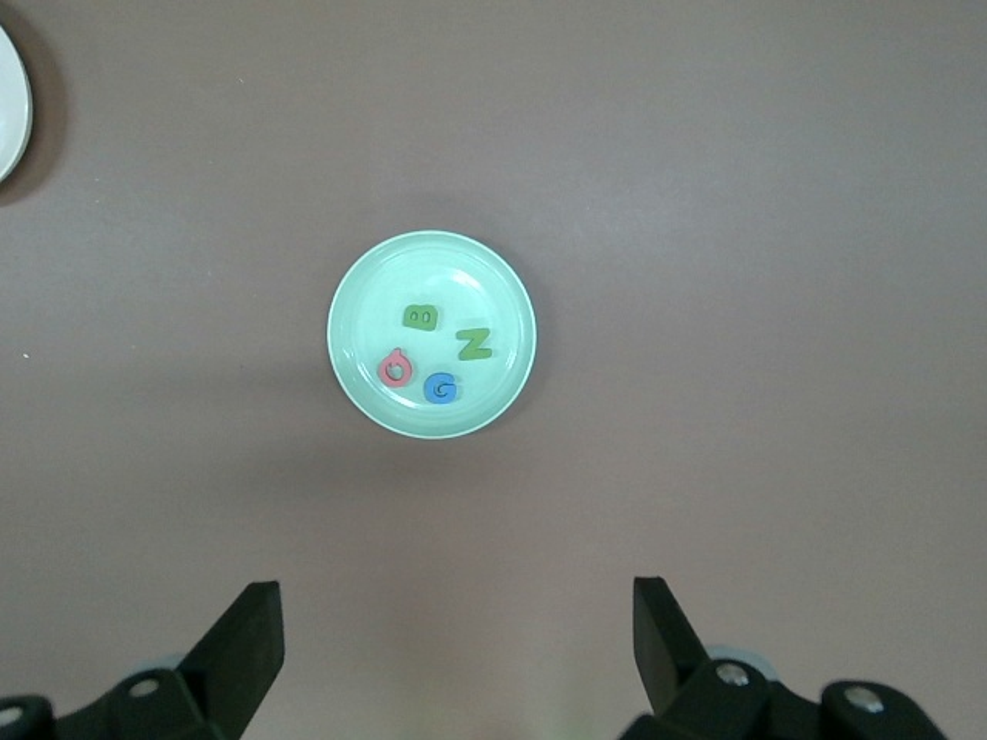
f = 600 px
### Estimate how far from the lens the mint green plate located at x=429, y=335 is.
58.9 centimeters

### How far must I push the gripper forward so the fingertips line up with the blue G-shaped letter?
43.1 centimeters

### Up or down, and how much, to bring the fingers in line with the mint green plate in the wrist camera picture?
Up by 4.7 centimeters

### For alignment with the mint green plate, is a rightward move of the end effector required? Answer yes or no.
No

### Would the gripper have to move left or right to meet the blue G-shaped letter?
Left

